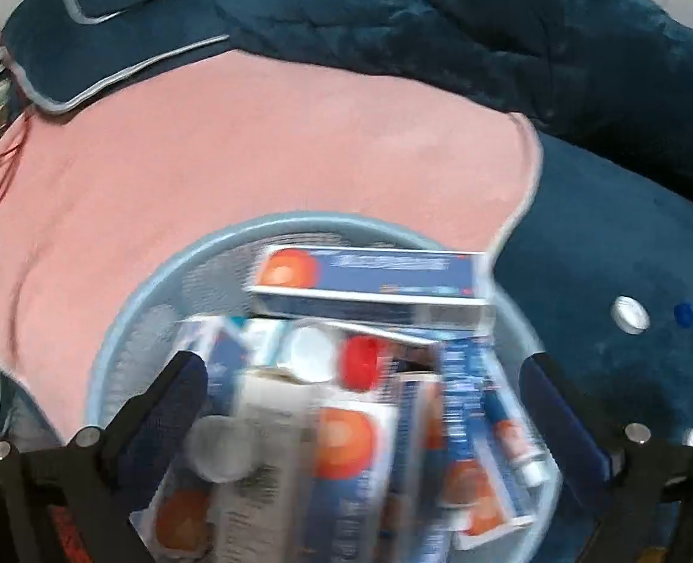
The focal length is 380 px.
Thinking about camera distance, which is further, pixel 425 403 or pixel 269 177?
pixel 269 177

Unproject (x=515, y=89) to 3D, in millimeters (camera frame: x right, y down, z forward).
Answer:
(215, -243, 403)

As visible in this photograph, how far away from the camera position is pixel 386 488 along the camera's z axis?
0.14 m

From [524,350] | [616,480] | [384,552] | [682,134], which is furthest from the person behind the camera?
[682,134]

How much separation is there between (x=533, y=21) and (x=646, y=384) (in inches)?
16.77

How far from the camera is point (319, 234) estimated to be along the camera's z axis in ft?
0.68

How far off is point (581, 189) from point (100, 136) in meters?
0.53

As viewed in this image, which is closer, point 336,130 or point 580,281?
point 580,281

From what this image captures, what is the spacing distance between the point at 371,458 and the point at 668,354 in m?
0.31

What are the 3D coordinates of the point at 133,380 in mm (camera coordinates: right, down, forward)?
(-110, 53, 168)

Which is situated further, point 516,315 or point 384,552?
point 516,315

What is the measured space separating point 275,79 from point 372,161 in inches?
7.20

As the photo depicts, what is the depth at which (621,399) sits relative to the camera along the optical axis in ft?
0.76

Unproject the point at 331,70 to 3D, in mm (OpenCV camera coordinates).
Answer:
(-22, -267, 427)

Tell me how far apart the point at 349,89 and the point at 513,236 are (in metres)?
0.26

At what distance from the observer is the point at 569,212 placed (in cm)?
33.9

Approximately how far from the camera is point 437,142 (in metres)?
0.37

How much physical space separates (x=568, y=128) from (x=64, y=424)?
0.61 metres

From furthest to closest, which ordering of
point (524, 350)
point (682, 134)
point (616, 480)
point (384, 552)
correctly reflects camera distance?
point (682, 134) > point (524, 350) > point (384, 552) > point (616, 480)

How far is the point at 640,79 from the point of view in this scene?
310 millimetres

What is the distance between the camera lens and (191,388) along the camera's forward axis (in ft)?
0.32

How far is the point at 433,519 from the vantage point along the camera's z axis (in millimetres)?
142

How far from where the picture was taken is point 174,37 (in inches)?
14.88
